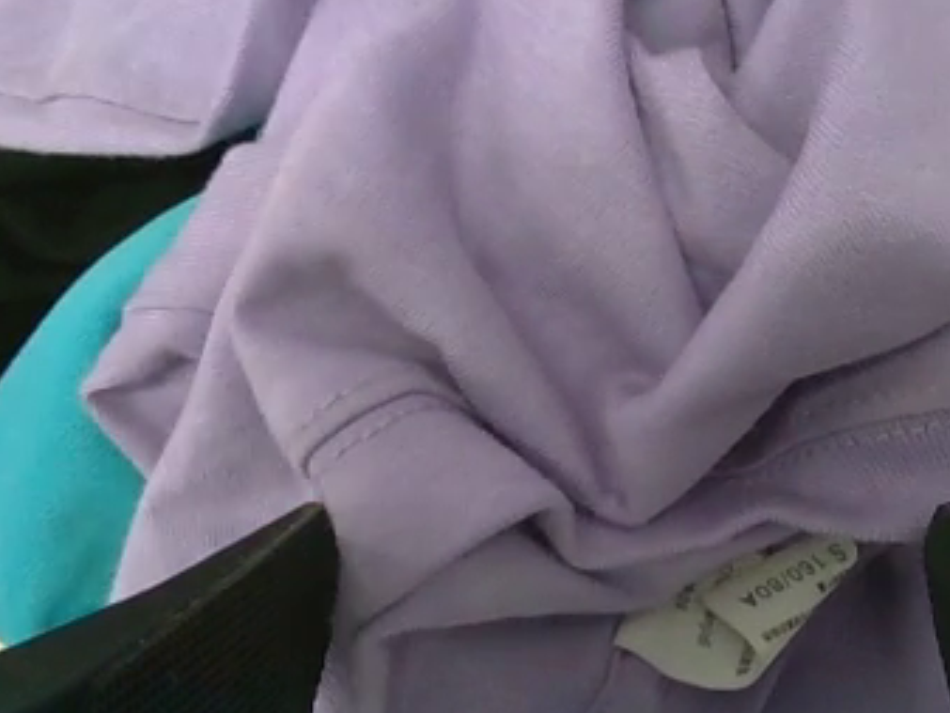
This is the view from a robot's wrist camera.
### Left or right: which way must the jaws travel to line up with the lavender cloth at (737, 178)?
Right, no doubt.

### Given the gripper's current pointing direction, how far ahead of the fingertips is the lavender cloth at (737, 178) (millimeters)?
29 mm ahead.

